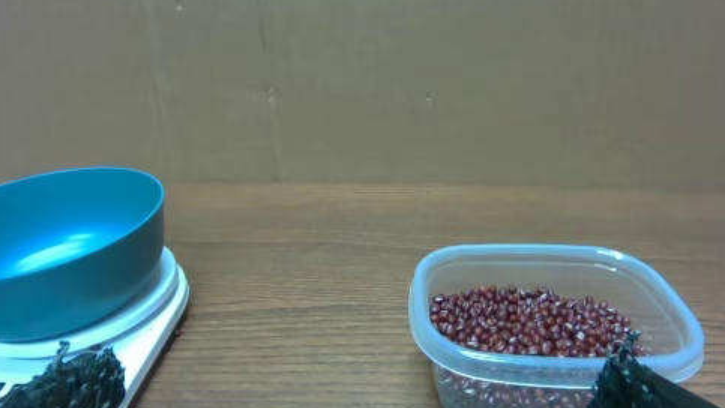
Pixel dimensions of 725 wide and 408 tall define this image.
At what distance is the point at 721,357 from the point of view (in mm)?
343

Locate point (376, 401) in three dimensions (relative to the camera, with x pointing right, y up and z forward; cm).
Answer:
(0.9, -12.8, 31.7)

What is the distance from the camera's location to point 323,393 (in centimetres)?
32.3

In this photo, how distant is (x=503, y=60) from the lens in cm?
55.7

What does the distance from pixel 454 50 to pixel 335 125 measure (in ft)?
0.547

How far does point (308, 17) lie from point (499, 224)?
31.5 cm

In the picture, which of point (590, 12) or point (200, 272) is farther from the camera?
point (590, 12)

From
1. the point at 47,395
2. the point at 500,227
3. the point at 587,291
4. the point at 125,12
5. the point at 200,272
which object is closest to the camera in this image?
the point at 47,395

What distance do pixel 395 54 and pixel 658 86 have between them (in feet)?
0.999

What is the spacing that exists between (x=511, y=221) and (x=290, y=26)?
13.09 inches

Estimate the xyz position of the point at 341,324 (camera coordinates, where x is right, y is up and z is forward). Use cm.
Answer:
(-1.7, -9.5, 38.5)

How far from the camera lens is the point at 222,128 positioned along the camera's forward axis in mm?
620

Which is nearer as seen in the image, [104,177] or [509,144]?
[104,177]

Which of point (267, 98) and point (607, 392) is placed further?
point (267, 98)

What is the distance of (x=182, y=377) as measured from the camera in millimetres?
338

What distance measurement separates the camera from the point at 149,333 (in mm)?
348

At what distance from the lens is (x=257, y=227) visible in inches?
20.99

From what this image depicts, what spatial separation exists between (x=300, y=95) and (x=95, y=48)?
25.6cm

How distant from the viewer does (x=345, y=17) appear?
0.550m

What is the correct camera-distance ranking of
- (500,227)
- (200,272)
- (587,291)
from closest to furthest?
(587,291)
(200,272)
(500,227)

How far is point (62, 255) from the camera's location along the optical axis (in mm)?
405

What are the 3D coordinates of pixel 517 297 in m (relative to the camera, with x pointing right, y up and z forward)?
(0.105, -0.064, 0.332)

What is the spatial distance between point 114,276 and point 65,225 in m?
0.136
